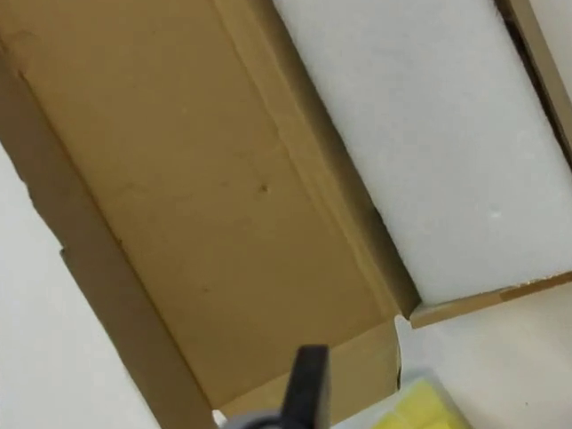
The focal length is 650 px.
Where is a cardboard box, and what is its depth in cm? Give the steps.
Location: (139, 83)
Opposite edges: (57, 237), (312, 85)
Apparent size = sqrt((312 - 57)^2 + (237 - 85)^2) = 297 px
True size: about 15.1 cm
Distance = focal length * true size / apparent size = 650 * 15.1 / 297 = 33.0 cm
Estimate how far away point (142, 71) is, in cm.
34.4
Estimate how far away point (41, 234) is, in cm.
57.6
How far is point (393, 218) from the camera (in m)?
0.359
